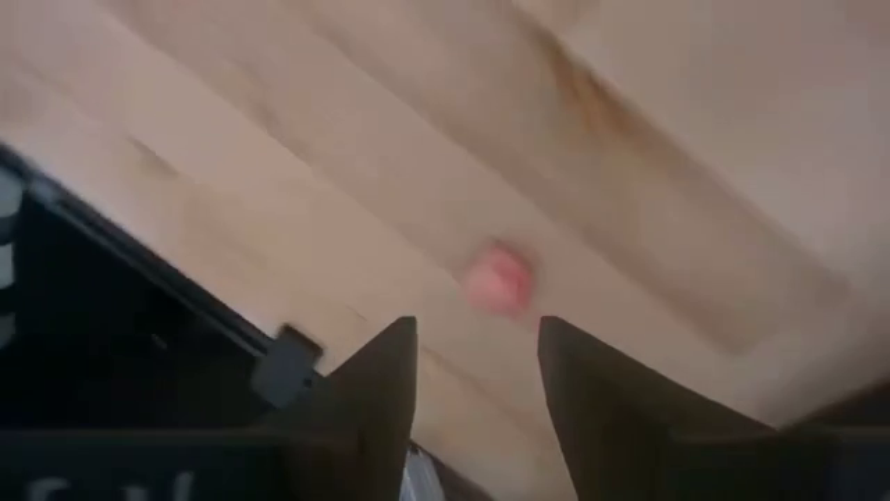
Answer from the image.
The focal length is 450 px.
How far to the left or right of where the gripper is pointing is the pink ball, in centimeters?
1.3 centimeters to the right
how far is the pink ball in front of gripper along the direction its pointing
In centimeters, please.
about 8.3 centimeters
